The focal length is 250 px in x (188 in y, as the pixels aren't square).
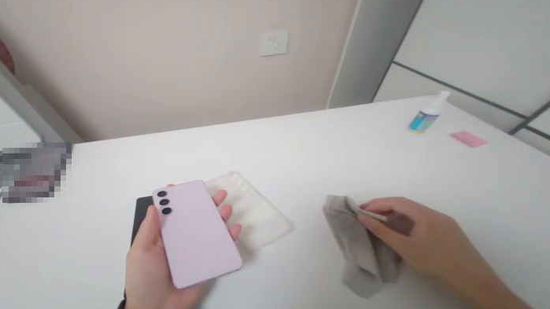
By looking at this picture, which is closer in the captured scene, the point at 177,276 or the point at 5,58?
the point at 177,276

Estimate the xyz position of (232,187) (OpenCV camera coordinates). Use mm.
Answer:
(-69, 69, 395)

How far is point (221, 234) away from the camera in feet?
0.91

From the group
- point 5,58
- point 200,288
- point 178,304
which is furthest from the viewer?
point 5,58

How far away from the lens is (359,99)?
0.95 m

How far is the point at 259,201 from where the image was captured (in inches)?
15.08

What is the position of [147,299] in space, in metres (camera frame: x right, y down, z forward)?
(-0.111, 0.167, 0.214)

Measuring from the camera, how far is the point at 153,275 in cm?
22.5

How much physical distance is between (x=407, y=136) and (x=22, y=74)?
0.99 metres

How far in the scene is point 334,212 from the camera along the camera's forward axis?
0.37 m

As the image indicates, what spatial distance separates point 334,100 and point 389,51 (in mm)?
306

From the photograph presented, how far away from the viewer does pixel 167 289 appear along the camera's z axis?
0.739ft

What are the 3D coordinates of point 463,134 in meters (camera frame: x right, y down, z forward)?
(0.331, -0.052, 0.530)

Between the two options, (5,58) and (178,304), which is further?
(5,58)

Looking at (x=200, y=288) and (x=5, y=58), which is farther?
(x=5, y=58)

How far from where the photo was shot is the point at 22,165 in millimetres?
373

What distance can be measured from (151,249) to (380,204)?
10.80 inches

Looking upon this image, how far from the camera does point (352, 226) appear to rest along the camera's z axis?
0.36 metres

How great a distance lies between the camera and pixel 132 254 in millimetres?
226

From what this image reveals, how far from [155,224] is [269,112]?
893mm

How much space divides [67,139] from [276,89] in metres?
0.80

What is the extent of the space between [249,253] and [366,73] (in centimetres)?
81.8

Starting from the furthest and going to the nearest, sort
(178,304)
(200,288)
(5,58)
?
(5,58) > (200,288) > (178,304)
